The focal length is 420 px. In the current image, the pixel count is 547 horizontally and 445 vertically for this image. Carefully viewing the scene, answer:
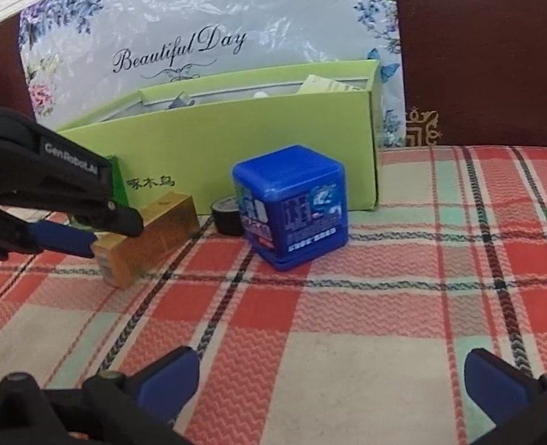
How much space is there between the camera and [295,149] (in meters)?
0.27

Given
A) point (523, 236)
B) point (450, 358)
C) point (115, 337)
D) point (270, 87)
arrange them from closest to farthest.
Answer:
point (450, 358) < point (115, 337) < point (523, 236) < point (270, 87)

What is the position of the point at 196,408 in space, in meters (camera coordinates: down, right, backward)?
(0.080, -0.036, -0.171)

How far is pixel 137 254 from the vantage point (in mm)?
269

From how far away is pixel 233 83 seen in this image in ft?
1.43

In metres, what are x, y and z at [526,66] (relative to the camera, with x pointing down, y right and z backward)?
(-0.163, 0.249, -0.352)

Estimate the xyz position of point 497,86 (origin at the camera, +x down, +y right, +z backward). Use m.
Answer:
(-0.142, 0.222, -0.371)

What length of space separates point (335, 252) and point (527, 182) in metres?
0.17

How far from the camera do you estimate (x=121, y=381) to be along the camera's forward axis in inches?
3.63

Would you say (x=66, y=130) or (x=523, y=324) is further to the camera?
(x=66, y=130)

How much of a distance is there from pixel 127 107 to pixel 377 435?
423mm

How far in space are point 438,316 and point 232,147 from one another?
183mm

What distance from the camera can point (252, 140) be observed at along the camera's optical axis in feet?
0.97

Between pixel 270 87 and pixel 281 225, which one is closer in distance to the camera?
pixel 281 225

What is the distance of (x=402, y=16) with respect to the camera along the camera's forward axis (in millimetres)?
368

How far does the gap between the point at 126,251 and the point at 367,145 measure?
0.563 ft

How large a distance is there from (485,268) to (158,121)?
248 mm

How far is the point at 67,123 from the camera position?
1.178ft

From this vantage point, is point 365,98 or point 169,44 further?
point 169,44

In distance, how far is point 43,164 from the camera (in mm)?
161

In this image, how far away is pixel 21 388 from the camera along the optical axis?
0.08 metres

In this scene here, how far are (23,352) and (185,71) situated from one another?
34.0cm

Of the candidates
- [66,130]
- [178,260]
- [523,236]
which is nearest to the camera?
[523,236]
